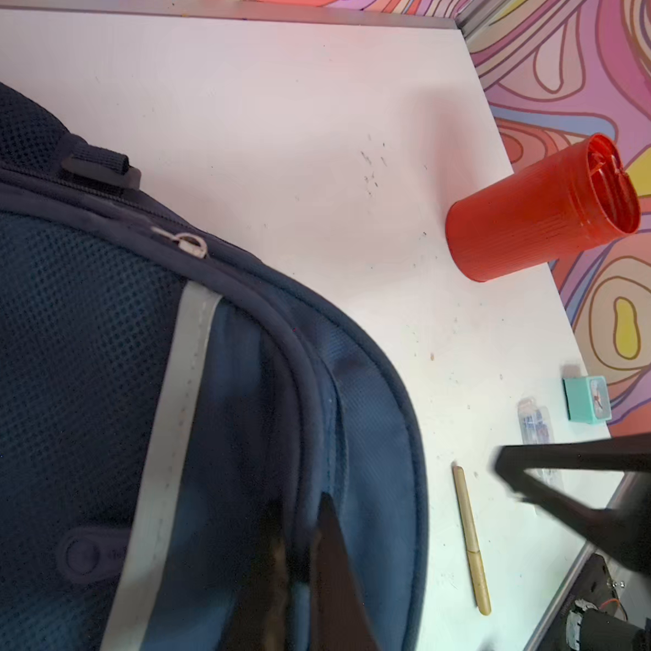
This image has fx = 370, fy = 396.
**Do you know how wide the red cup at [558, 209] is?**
Looks like 0.096 m.

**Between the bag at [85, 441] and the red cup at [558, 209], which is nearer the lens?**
The bag.

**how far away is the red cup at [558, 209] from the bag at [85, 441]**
Straight line: 0.438 m.

